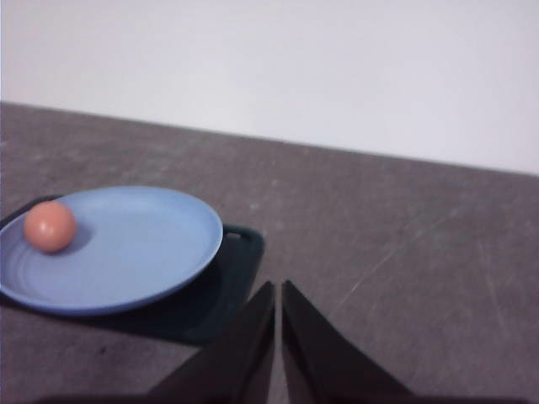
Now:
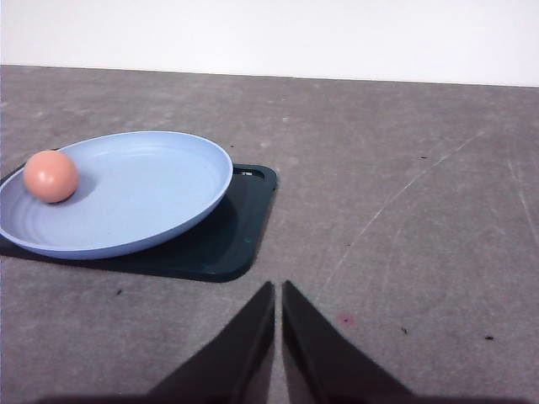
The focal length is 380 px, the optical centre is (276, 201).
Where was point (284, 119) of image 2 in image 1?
[273, 183]
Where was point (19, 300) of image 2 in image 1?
[4, 351]
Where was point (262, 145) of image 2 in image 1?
[251, 206]
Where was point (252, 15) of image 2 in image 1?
[251, 83]
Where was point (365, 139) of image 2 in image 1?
[348, 209]
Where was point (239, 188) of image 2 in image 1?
[226, 249]
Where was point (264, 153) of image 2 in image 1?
[253, 215]
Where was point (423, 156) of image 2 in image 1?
[400, 231]
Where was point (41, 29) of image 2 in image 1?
[49, 73]
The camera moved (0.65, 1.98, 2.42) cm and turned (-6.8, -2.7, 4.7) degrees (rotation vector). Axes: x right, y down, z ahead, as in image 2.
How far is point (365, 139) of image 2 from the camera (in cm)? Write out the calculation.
In image 1: (348, 209)
Lens distortion: small
Without the rotation = (348, 209) rotated by (6.8, 2.7, -4.7) degrees = (366, 157)
Shift in y = 157 − 139 = 18 px
Pixels from centre = 157 − 201 = -44 px
Depth = (focal length × move down − pixels from centre × move ahead) / shift = (380 × 1.98 − (-44) × 2.42) / 18 = (752.4 − (-106.48)) / 18 = 858.88 / 18 = 47.7 cm
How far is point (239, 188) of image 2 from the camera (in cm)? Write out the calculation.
In image 1: (226, 249)
Lens distortion: small
Without the rotation = (226, 249) rotated by (6.8, 2.7, -4.7) degrees = (247, 207)
Shift in y = 207 − 188 = 19 px
Pixels from centre = 207 − 201 = 6 px
Depth = (focal length × move down − pixels from centre × move ahead) / shift = (380 × 1.98 − 6 × 2.42) / 19 = (752.4 − 14.52) / 19 = 737.88 / 19 = 38.8 cm
